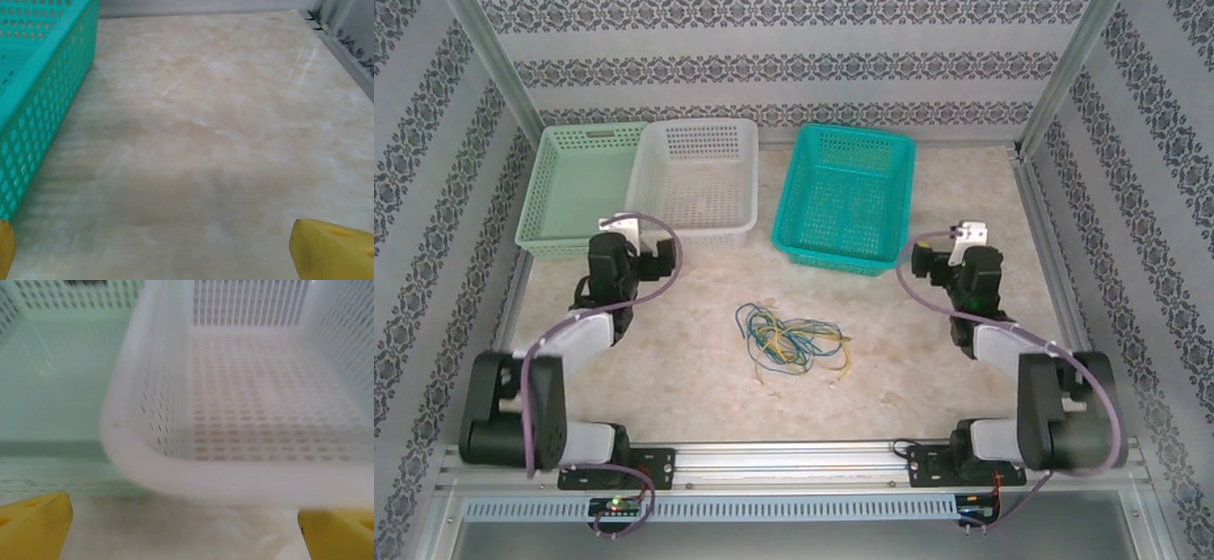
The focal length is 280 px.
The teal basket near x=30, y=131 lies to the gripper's left.
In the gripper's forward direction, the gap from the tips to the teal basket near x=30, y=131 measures 10.5 centimetres.
